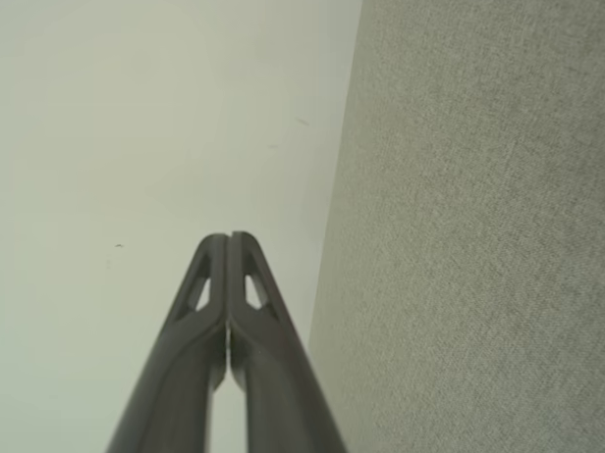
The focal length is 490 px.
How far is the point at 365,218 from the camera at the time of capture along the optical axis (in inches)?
14.02

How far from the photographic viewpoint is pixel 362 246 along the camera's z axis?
0.357 meters

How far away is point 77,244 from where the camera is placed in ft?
1.838

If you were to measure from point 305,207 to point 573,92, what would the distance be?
0.474 m

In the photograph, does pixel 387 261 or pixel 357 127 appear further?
pixel 357 127

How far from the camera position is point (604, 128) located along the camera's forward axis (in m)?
0.164

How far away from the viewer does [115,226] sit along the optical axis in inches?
22.38

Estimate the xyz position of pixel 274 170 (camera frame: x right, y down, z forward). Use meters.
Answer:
(-0.037, -0.072, 0.612)

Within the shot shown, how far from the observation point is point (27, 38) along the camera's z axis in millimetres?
483

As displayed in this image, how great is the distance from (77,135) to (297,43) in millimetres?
273

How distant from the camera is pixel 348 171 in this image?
16.21 inches

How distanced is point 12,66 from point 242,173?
28.3 cm

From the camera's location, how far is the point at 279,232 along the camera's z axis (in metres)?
0.648

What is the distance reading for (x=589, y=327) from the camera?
0.168 m

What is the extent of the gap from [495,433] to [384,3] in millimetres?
281

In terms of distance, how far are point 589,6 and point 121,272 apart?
54.6 centimetres

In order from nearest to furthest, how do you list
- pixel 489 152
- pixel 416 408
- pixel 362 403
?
pixel 489 152
pixel 416 408
pixel 362 403

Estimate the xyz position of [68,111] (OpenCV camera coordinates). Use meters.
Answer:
(-0.266, -0.132, 0.521)

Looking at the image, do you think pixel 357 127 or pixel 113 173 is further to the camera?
pixel 113 173

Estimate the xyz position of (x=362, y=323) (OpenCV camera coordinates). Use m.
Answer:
(0.042, 0.069, 0.349)

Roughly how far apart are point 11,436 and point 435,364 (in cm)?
65.3

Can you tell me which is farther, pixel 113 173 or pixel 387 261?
pixel 113 173

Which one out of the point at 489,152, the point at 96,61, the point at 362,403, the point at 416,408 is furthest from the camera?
the point at 96,61
